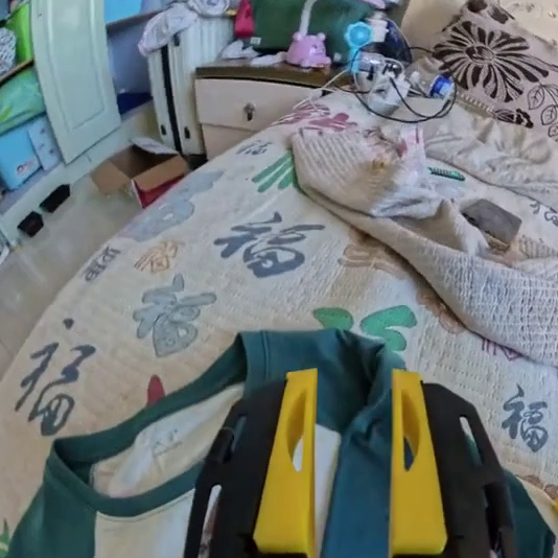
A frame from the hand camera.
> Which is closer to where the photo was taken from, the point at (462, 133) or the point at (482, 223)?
The point at (482, 223).
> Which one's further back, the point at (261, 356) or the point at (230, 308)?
The point at (230, 308).
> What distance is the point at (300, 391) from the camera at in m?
0.099m.
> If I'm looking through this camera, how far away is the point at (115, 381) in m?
0.253m.
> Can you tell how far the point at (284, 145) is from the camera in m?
0.519m.
